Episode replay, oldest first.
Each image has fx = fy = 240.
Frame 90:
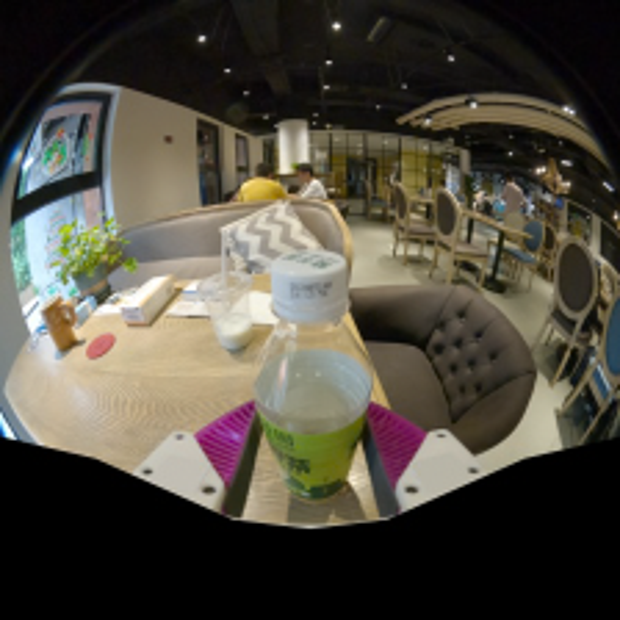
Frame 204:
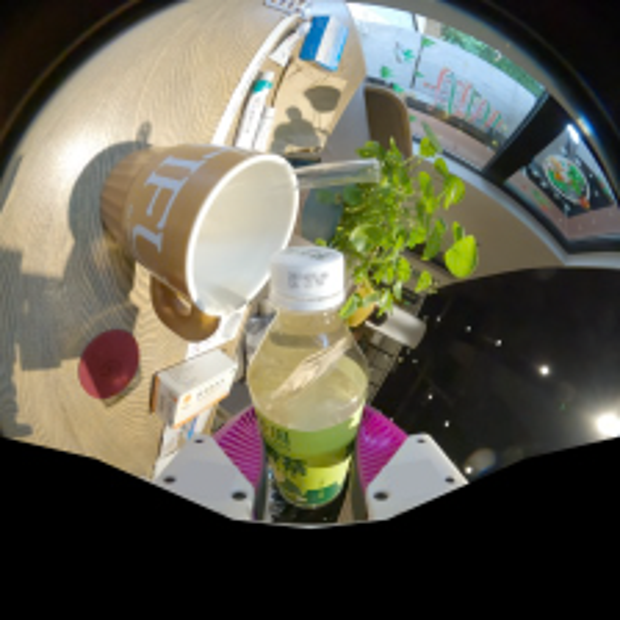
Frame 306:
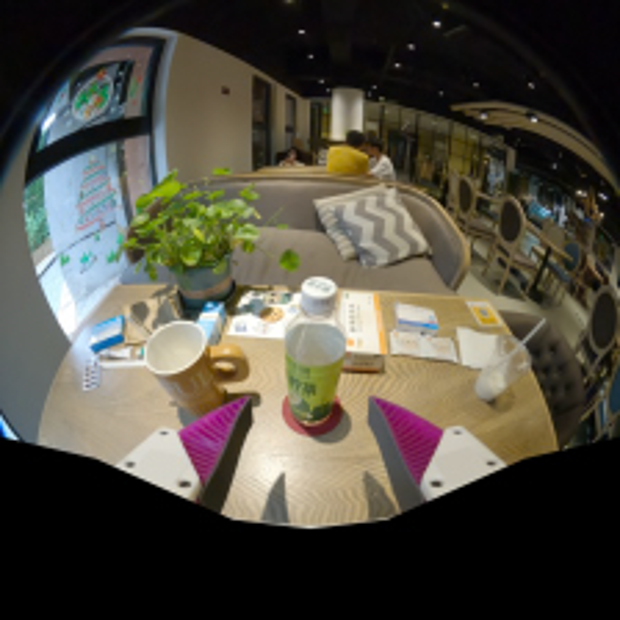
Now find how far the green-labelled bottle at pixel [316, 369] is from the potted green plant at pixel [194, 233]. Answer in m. approximately 0.31 m
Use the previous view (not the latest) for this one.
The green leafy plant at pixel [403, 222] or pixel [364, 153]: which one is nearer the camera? pixel [364, 153]
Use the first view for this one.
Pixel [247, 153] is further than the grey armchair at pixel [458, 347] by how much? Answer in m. approximately 4.47 m
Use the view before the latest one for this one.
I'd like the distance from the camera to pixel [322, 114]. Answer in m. approximately 0.25 m
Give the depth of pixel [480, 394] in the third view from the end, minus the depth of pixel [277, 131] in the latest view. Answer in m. -3.10 m
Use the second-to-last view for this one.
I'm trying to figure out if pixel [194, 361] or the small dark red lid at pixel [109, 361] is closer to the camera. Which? the small dark red lid at pixel [109, 361]
